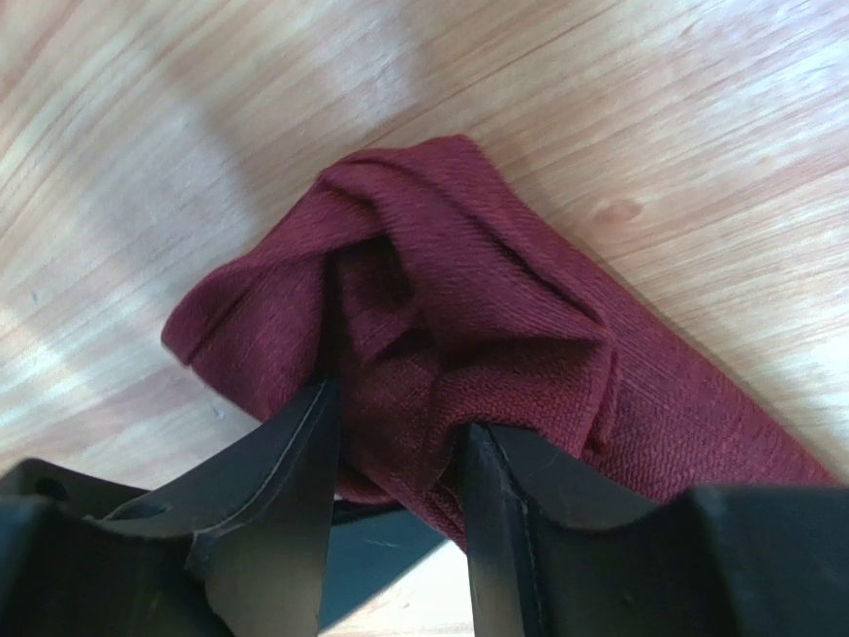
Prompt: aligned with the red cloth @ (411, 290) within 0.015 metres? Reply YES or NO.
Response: NO

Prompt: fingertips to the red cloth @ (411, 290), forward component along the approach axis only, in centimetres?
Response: 1.0 centimetres

